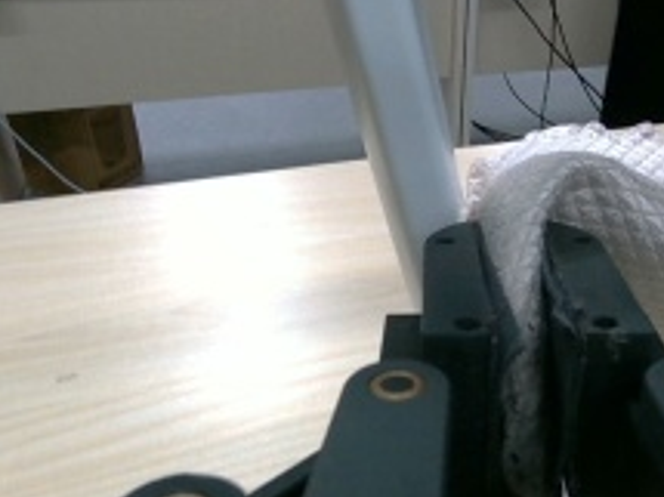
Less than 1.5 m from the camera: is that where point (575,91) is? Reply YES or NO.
NO
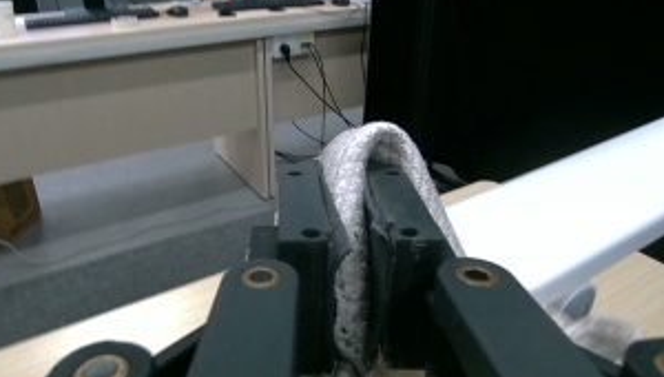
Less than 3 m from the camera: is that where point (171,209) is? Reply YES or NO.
YES
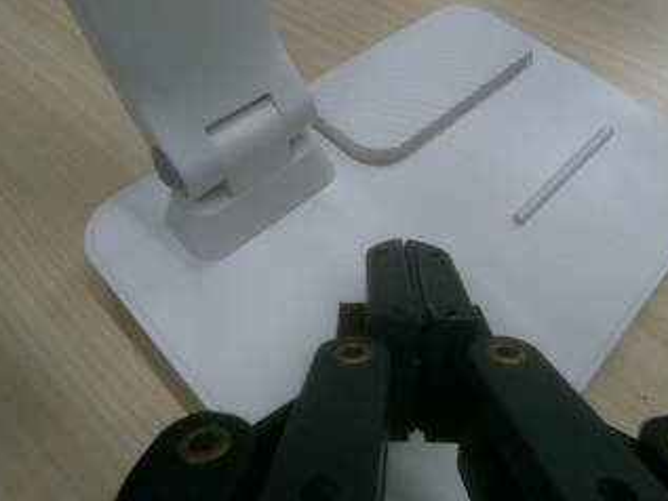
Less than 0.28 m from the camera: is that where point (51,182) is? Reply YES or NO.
YES
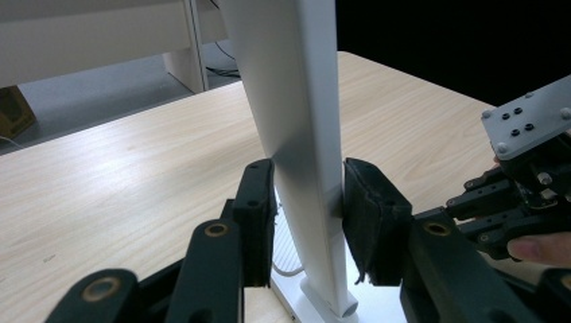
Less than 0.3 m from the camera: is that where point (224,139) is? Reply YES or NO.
NO
